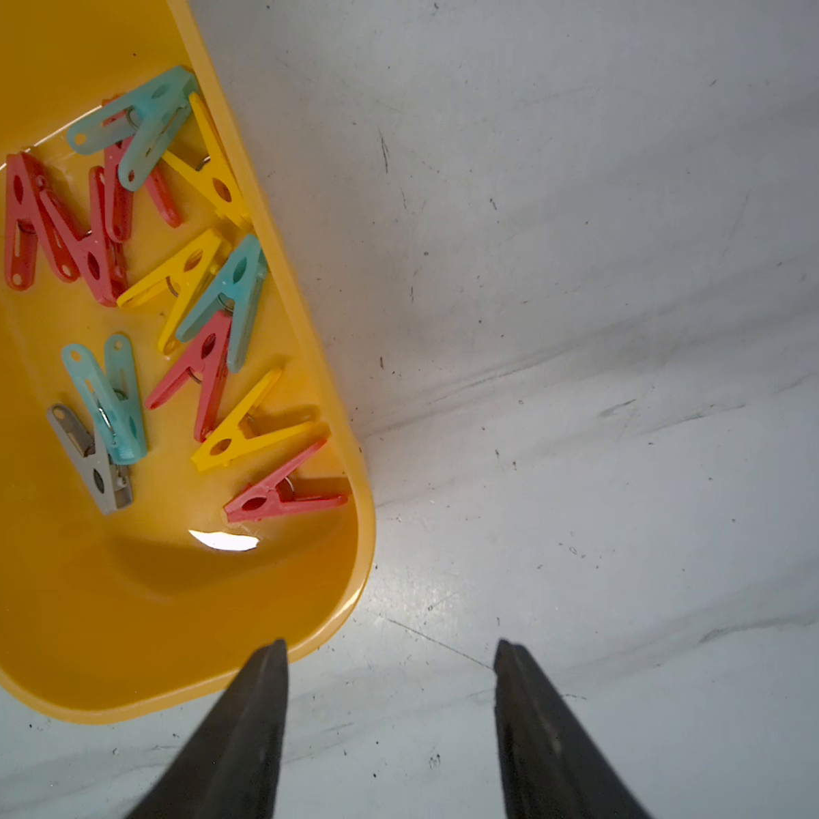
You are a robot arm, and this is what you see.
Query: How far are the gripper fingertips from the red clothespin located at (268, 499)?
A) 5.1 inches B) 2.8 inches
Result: A) 5.1 inches
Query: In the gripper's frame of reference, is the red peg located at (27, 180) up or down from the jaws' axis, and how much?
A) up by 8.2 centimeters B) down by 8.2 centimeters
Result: A) up by 8.2 centimeters
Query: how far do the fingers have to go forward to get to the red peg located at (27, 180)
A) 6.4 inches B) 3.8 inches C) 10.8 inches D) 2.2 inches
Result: A) 6.4 inches
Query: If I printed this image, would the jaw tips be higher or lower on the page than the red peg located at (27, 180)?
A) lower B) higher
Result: A) lower
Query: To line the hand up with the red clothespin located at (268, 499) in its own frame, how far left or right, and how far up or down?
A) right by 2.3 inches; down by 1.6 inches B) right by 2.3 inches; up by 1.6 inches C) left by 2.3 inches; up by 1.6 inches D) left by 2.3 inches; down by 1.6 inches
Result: D) left by 2.3 inches; down by 1.6 inches
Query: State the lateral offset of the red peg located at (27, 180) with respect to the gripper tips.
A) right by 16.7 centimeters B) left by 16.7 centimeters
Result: B) left by 16.7 centimeters
